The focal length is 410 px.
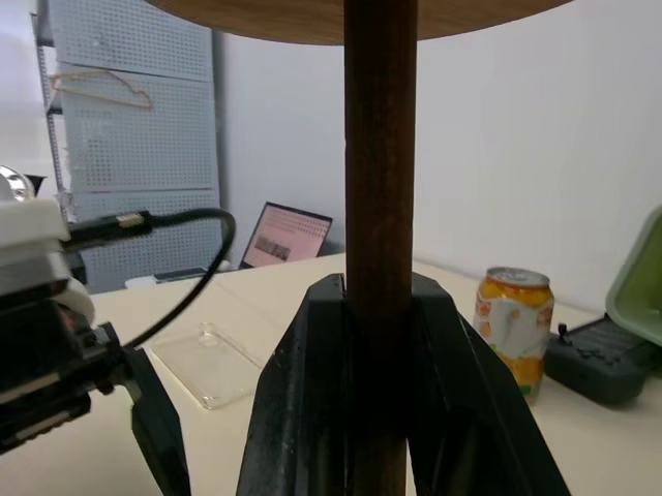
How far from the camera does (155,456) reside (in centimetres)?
15.7

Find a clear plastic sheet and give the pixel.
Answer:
(212,368)

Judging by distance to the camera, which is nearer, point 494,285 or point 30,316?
point 30,316

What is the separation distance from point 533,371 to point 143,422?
12.81 inches

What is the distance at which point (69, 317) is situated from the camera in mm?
153

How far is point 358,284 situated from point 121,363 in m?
0.144

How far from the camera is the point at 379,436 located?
0.075 m

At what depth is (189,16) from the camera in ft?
0.326

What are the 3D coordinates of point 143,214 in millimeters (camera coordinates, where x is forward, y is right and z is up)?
(186, -85, 15)

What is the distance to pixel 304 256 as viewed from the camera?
107.4 cm

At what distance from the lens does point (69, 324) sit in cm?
14.5

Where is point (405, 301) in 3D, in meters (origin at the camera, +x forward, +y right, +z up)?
(0.073, 0.014, -0.010)

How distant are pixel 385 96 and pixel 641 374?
1.412 ft

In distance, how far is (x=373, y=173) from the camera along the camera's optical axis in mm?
70

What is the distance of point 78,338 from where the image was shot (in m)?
0.149

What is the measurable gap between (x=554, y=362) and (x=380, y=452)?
1.325 ft

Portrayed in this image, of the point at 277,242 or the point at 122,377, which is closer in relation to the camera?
the point at 122,377

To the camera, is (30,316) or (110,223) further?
(110,223)
